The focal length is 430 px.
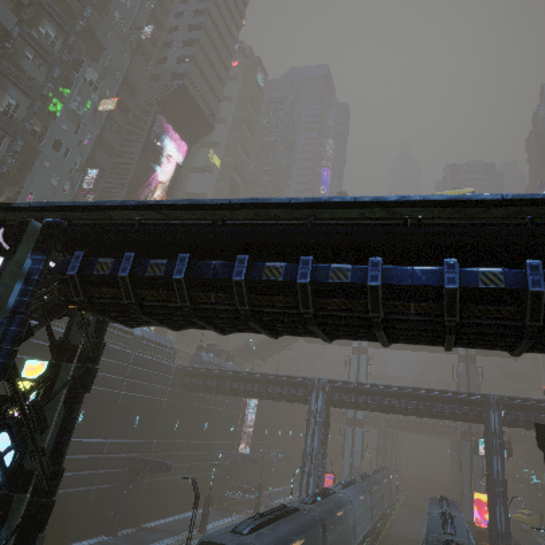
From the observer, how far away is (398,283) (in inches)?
301

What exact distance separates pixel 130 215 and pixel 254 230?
10.6ft

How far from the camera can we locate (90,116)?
150 ft

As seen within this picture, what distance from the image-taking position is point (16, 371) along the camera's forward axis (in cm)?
1036

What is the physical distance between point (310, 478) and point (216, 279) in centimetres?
3067

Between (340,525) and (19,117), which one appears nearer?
(340,525)

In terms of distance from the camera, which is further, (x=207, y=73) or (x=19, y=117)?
(x=207, y=73)

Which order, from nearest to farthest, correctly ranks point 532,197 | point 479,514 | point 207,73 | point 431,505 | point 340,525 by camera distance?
point 532,197 < point 340,525 < point 431,505 < point 479,514 < point 207,73

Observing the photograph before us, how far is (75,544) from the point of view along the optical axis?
31.5 m

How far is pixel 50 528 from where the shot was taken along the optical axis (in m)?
29.9

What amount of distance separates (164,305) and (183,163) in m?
53.2

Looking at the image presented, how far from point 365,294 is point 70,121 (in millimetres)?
44500

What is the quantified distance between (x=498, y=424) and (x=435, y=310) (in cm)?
2991

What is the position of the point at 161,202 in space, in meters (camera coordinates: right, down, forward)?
(-2.27, -1.53, 9.09)

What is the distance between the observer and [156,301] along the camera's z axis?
985cm

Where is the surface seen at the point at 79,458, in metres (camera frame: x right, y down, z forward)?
(-12.25, 11.67, 31.26)

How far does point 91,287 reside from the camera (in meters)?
10.2

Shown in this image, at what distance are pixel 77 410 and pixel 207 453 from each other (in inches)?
1500

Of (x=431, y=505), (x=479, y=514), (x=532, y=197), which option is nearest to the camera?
(x=532, y=197)

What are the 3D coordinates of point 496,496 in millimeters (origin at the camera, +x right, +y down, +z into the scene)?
(15659, 15293, 30795)

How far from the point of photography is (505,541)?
98.0 feet

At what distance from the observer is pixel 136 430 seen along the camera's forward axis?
36.8 metres

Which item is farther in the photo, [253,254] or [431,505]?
[431,505]
